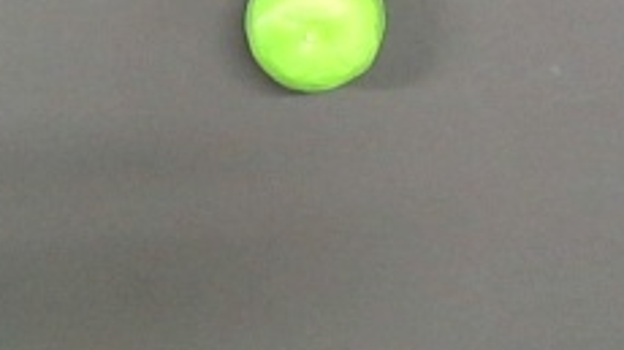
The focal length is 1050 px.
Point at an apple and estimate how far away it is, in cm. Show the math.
Location: (316, 25)
Edges: (242, 21), (386, 21)
Size in the image = 386 − 242 = 144 px
True size ≈ 7.8 cm
Distance = focal length × true size ÷ size in the image = 1050 × 7.8 ÷ 144 = 56.9 cm
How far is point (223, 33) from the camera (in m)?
0.626
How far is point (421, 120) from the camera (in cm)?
63.5
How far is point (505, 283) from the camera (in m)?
0.655
